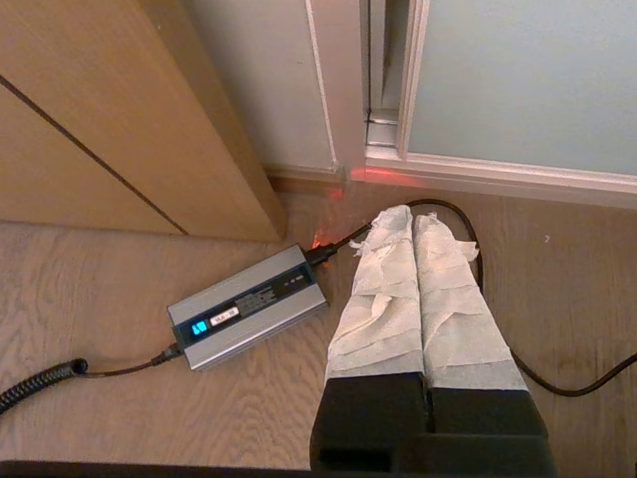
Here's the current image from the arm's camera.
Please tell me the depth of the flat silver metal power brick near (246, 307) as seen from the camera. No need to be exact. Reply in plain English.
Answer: That's 0.66 m.
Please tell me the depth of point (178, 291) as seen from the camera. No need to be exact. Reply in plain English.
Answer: That's 0.72 m.
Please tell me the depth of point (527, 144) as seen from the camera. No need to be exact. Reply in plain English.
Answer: That's 0.64 m.
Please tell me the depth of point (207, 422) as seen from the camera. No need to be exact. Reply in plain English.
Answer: That's 0.65 m.
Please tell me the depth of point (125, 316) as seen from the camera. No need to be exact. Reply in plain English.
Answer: That's 0.72 m.
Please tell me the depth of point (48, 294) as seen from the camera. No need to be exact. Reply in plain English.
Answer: That's 0.75 m.
